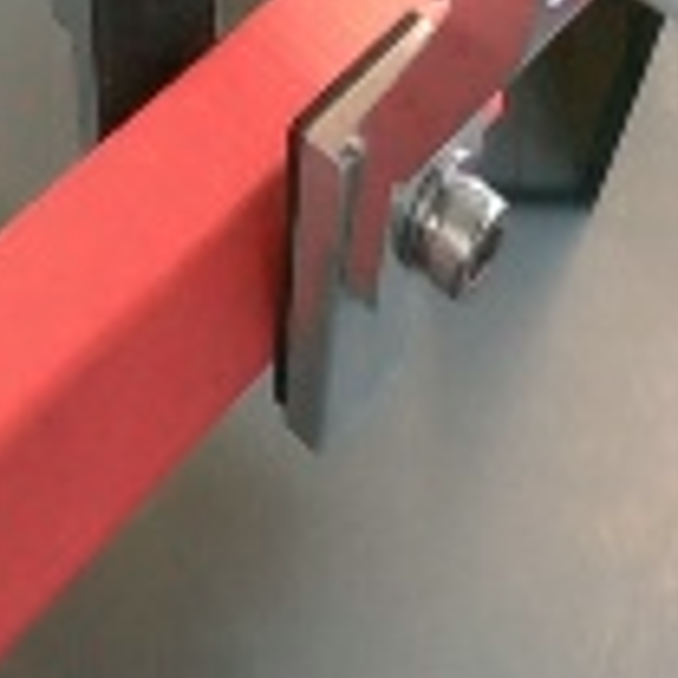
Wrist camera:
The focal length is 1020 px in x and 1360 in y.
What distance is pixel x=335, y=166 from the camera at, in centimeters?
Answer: about 12.3 centimeters
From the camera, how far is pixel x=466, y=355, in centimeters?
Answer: about 24.6 centimeters
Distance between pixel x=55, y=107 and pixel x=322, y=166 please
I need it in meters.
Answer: about 0.162 meters
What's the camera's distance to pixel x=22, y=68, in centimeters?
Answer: about 27.1 centimeters
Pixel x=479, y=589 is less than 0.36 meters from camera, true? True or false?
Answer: true
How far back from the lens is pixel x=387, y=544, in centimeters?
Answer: about 21.4 centimeters
